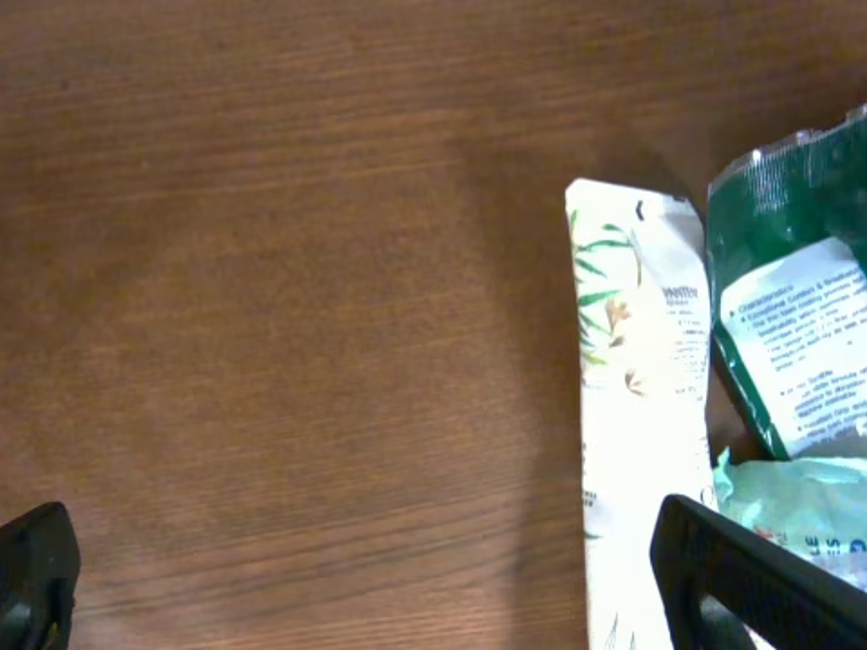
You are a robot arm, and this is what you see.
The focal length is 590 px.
**Question:** Shift the hand to face the green packet at 826,204: how much over and up or down? In centimeters, please. Positive means right and up.
**Answer:** [+17.6, +1.6]

**Question:** How far in front of the tool tip does the green packet at 826,204 sit along the approach axis, ignoring sideways offset? In centimeters, please.
**Answer:** 14.9

